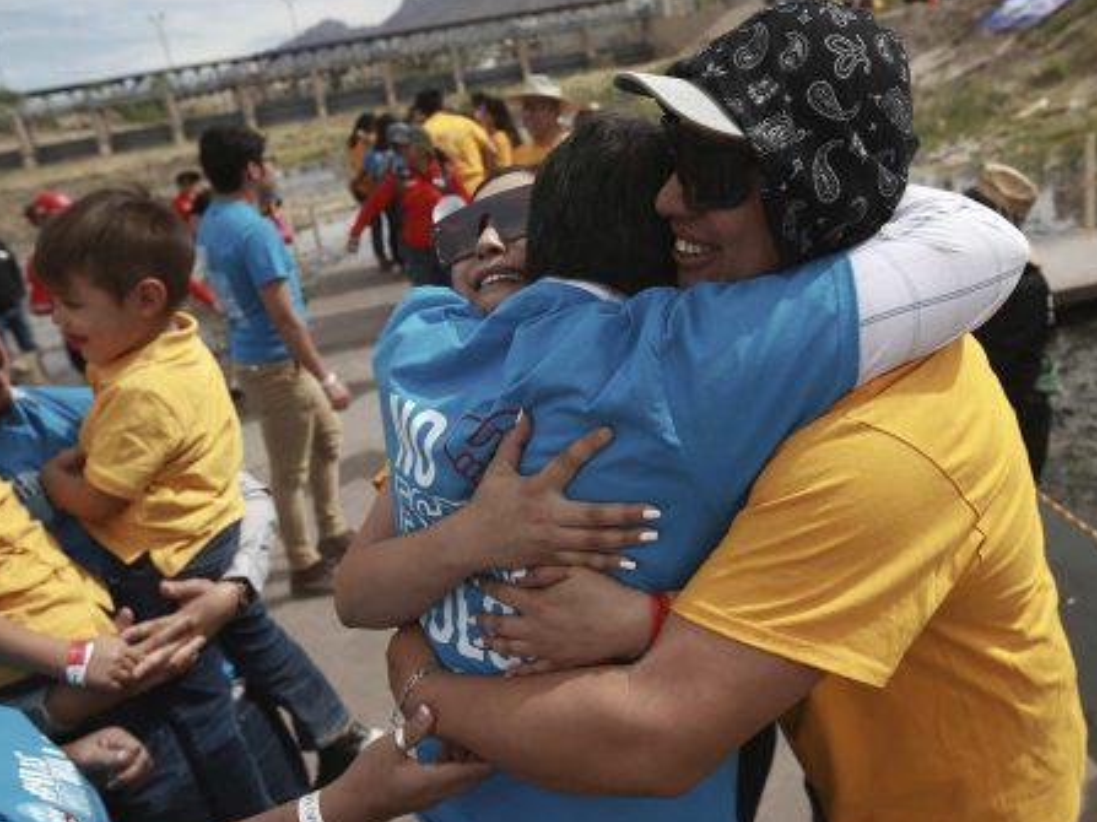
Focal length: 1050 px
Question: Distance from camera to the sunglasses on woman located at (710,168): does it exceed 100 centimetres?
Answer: nope

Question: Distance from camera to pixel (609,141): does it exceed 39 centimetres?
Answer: yep

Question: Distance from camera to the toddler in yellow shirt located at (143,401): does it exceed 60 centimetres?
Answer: yep

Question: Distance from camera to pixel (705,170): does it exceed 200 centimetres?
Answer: nope

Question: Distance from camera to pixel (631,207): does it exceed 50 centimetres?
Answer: yep

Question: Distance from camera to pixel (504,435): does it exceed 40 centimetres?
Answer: yep

